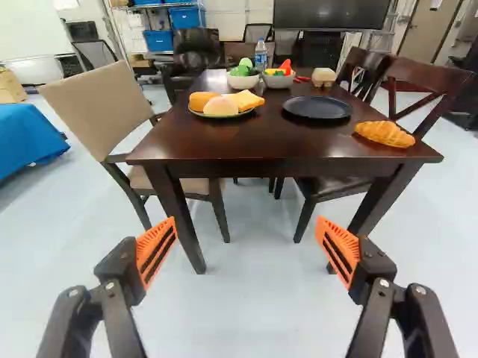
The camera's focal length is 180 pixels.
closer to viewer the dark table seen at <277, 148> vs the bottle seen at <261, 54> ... dark table
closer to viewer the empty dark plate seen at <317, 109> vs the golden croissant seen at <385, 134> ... golden croissant
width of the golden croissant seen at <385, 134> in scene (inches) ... 2.7
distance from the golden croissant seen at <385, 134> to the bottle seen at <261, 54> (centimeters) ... 74.8
